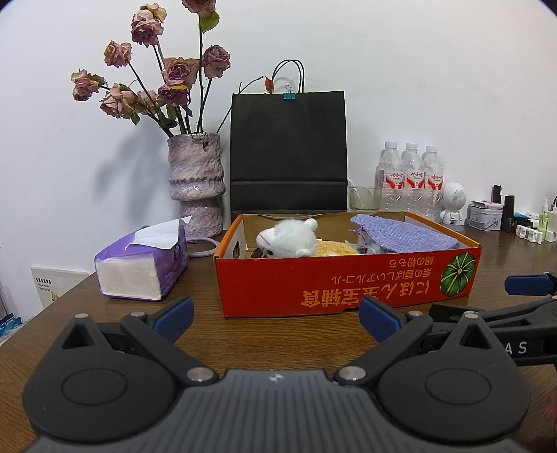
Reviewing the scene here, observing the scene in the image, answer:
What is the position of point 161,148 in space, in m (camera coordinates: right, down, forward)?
(-0.322, -0.239, 0.651)

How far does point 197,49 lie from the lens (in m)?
0.57

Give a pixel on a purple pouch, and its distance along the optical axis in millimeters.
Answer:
[403,235], 331 millimeters

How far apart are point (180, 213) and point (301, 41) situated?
0.56 metres

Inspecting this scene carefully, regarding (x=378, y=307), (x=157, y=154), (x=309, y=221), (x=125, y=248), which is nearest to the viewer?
(x=378, y=307)

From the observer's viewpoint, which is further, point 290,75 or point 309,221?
point 290,75

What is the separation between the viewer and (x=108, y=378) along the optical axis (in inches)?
1.95

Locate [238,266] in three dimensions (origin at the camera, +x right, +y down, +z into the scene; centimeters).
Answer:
(-3.7, 3.1, 25.5)

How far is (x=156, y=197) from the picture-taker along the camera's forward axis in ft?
2.24

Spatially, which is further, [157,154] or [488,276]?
[157,154]

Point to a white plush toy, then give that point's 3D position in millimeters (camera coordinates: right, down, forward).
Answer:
[288, 239], at (12, 5, 261)

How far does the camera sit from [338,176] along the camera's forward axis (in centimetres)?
54.0

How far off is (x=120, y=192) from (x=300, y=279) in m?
0.68

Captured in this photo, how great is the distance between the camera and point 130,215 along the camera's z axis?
701mm

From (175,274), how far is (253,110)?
38.3cm

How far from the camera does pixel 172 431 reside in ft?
0.13

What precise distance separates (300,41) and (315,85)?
5.45 inches

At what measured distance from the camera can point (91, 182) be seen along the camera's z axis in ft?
2.22

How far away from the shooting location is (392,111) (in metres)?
0.60
